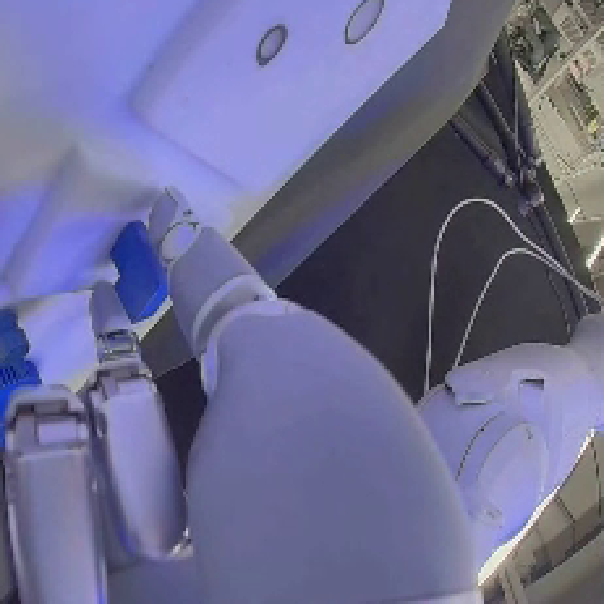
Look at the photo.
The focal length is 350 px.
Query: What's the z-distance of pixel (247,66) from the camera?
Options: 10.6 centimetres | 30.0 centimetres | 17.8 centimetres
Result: 10.6 centimetres
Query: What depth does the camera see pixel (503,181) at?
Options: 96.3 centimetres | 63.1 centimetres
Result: 63.1 centimetres
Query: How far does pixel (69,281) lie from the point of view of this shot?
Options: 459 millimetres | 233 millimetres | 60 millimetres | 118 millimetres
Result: 118 millimetres
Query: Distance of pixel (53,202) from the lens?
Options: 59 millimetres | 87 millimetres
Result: 87 millimetres
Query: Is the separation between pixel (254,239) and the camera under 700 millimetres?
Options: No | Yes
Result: Yes
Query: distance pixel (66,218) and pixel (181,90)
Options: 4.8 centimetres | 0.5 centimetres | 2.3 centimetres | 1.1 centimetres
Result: 4.8 centimetres
